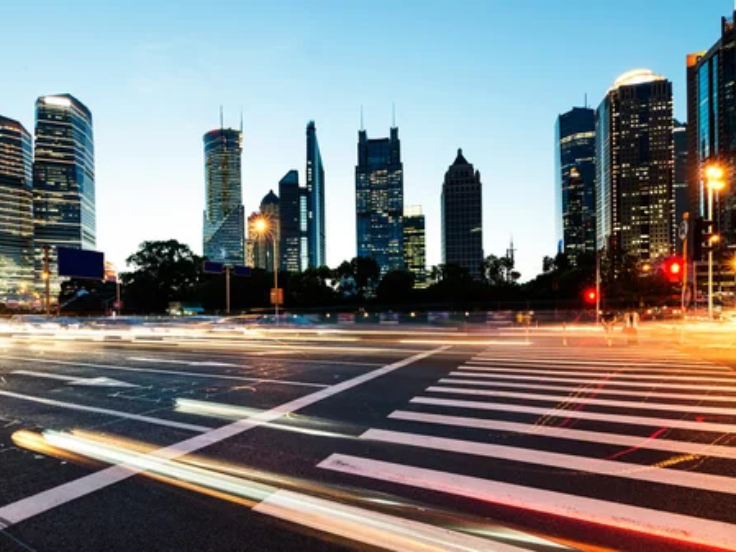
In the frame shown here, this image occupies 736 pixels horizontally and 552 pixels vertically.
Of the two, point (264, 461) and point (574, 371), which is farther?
point (574, 371)

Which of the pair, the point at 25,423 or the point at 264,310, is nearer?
the point at 25,423

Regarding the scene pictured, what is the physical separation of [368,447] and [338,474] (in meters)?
1.00

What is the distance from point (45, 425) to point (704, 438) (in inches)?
384

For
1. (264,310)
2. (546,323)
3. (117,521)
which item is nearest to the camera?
(117,521)

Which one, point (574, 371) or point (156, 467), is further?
point (574, 371)

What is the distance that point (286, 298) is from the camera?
2953 inches

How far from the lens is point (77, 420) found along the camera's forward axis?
729 centimetres

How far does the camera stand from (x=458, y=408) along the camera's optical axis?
27.5 ft

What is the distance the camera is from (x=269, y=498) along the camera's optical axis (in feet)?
14.8

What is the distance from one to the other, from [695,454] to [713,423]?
192 cm

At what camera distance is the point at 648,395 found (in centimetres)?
980

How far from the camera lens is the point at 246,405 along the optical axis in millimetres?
8552

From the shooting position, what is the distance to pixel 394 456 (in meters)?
5.83

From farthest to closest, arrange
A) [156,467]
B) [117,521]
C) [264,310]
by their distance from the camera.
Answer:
[264,310] > [156,467] > [117,521]

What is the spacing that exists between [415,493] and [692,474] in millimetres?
3189

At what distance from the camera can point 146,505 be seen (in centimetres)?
430

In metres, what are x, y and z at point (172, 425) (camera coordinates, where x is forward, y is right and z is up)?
(7.11, -3.10, -2.37)

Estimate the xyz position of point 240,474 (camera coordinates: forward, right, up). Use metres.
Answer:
(5.11, -1.45, -2.23)

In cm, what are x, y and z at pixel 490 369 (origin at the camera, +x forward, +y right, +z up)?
(1311, 329, -257)

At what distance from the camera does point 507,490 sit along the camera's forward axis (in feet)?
16.0

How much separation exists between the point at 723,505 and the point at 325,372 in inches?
362

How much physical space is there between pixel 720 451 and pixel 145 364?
45.4 feet
